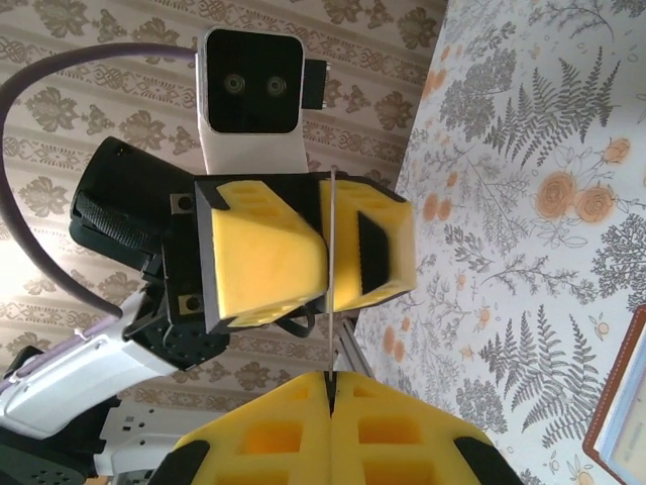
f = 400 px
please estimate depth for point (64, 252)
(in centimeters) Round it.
Somewhere near 66 centimeters.
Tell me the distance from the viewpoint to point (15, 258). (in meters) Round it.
The depth is 0.65 meters.
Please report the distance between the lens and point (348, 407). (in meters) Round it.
Its depth is about 0.07 meters.
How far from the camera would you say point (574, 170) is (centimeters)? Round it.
I'd estimate 31 centimeters.
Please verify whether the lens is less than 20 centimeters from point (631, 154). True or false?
false
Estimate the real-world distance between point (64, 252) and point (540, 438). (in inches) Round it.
About 28 inches apart.
